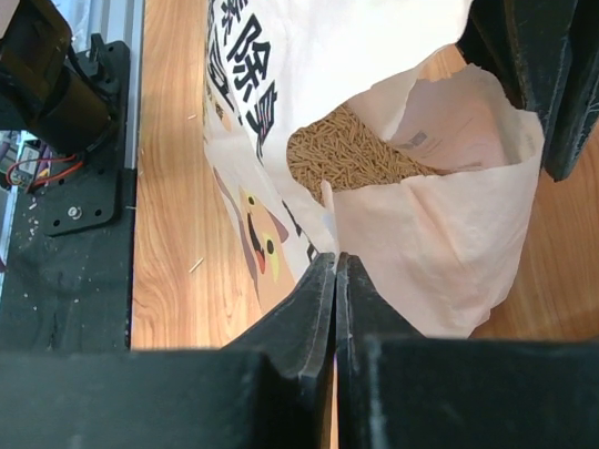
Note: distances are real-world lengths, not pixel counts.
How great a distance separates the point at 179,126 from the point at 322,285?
35.3 centimetres

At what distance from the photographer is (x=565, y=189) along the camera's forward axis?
312 millimetres

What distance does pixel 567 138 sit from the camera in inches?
5.37

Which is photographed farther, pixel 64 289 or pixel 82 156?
pixel 82 156

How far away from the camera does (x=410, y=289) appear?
157 mm

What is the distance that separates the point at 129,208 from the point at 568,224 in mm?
340

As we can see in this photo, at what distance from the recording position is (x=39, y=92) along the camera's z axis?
34.5 cm

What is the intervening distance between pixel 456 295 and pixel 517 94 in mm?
68

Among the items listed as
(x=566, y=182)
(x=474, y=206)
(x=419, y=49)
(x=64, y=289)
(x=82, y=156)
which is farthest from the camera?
(x=82, y=156)

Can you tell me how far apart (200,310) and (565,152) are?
0.28 m

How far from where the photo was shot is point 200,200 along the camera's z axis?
1.303 feet

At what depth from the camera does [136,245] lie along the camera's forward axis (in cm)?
39.9

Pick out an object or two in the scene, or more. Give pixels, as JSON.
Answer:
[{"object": "open bag", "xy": [348, 153]}]

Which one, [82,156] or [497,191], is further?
[82,156]

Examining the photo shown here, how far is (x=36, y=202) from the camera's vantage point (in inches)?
17.31

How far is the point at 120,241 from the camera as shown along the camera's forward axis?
0.40 m

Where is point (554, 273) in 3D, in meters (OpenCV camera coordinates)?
(0.164, 0.032, 0.296)

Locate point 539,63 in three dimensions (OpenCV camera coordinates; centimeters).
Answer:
(6.1, -4.0, 11.4)
